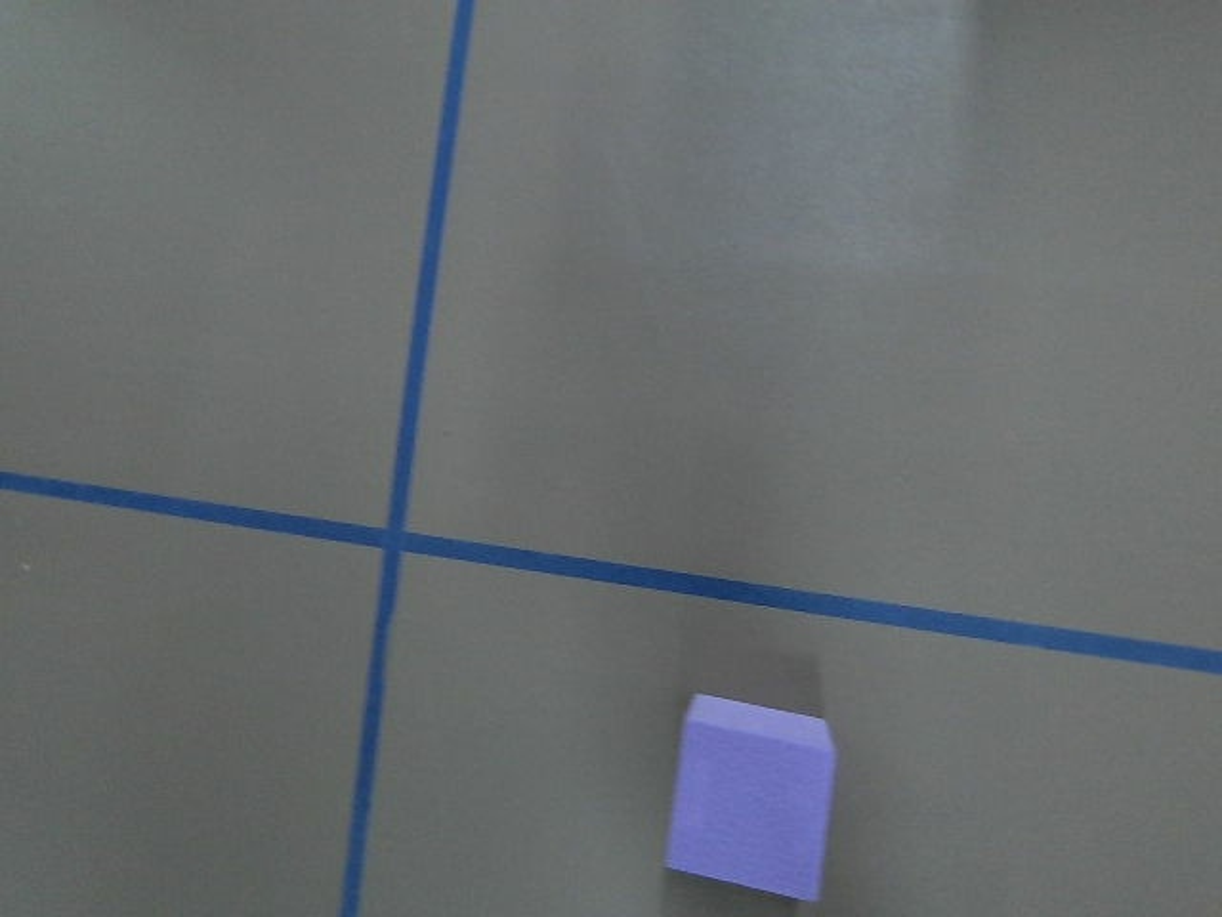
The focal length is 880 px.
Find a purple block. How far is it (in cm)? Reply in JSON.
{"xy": [757, 765], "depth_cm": 34.0}
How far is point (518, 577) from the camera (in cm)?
42.5
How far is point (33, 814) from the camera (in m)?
0.458
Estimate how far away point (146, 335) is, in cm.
46.9
